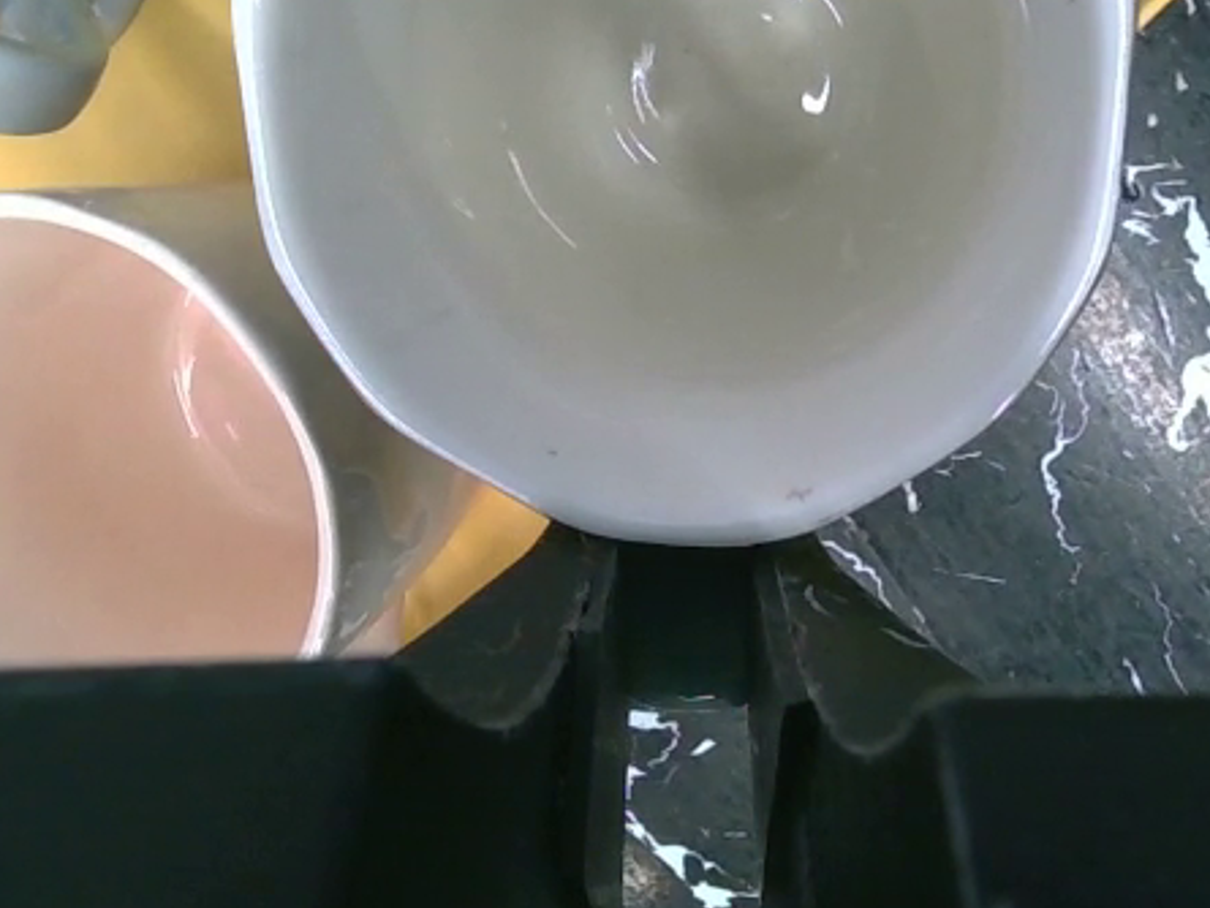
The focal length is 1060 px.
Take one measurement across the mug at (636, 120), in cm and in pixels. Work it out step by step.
Actual size ≈ 7.8 cm
Edge pixels: (248, 120), (1121, 120)
Size in pixels = 1121 − 248 = 873 px
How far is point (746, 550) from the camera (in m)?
0.12
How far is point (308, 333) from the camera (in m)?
0.14
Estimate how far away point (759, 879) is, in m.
0.25
